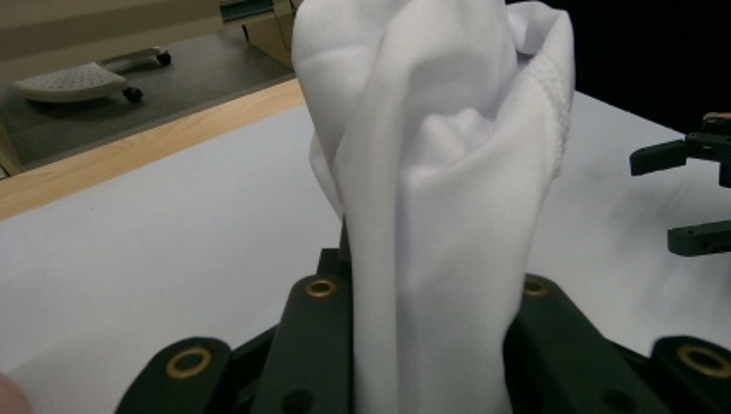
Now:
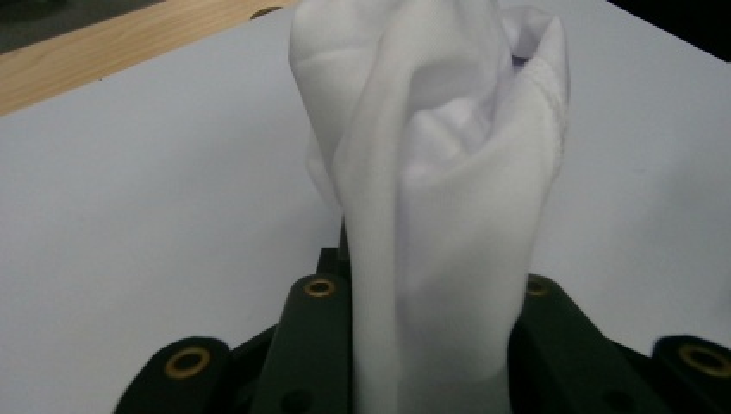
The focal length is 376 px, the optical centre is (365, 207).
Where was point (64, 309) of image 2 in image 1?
[245, 229]
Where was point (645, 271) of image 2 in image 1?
[567, 215]
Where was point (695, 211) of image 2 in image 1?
[599, 187]
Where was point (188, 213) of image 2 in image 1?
[302, 188]
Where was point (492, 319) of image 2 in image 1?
moved
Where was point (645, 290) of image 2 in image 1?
[566, 224]
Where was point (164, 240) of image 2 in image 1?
[291, 200]
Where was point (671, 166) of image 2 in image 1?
[586, 166]
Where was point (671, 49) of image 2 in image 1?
[590, 105]
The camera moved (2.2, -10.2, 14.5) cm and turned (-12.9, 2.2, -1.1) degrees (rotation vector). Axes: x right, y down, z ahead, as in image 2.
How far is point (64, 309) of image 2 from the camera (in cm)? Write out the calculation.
Match in image 1: (245, 229)
Lens distortion: small
With the camera's turn undone = (245, 229) rotated by (12.9, -2.2, 1.1) degrees = (228, 141)
Shift in y = 141 - 309 = -168 px
Pixels from centre = 141 - 207 = -66 px
Depth = (focal length × move down - pixels from centre × move ahead) / shift = (376 × (-10.2) - (-66) × 14.5) / (-168) = (-3835.2 - (-957)) / (-168) = -2878.2 / (-168) = 17.1 cm
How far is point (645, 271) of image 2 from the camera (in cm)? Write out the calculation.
Match in image 1: (567, 215)
Lens distortion: small
With the camera's turn undone = (567, 215) rotated by (12.9, -2.2, 1.1) degrees = (553, 134)
Shift in y = 134 - 271 = -137 px
Pixels from centre = 134 - 207 = -73 px
Depth = (focal length × move down - pixels from centre × move ahead) / shift = (376 × (-10.2) - (-73) × 14.5) / (-137) = (-3835.2 - (-1058.5)) / (-137) = -2776.7 / (-137) = 20.3 cm
